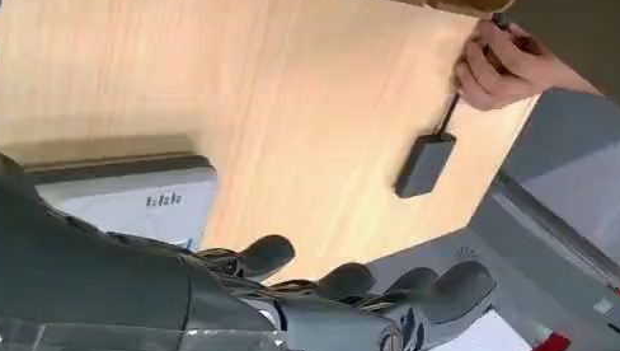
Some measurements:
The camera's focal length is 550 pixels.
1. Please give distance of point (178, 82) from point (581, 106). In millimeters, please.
The Euclidean distance from point (178, 82) to point (581, 106) measures 2804 mm.
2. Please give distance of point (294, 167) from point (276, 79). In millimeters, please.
The Euclidean distance from point (294, 167) to point (276, 79) measures 93 mm.
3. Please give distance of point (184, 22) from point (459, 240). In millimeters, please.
The Euclidean distance from point (184, 22) to point (459, 240) measures 1420 mm.
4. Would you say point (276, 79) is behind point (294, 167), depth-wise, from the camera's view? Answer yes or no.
no
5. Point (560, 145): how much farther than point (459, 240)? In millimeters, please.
The extra depth of point (560, 145) over point (459, 240) is 1239 mm.
